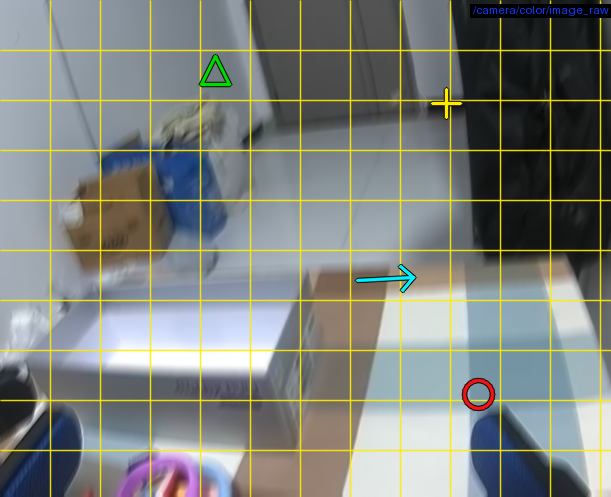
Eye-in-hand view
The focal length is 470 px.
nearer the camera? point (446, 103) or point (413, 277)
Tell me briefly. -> The nearer one is point (413, 277).
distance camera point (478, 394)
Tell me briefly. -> It's 25 centimeters away.
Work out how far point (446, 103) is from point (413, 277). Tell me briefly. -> Approximately 226 centimeters.
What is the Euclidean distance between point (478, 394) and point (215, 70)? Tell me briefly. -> Roughly 226 centimeters.
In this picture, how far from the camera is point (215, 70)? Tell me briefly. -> Somewhere near 221 centimeters.
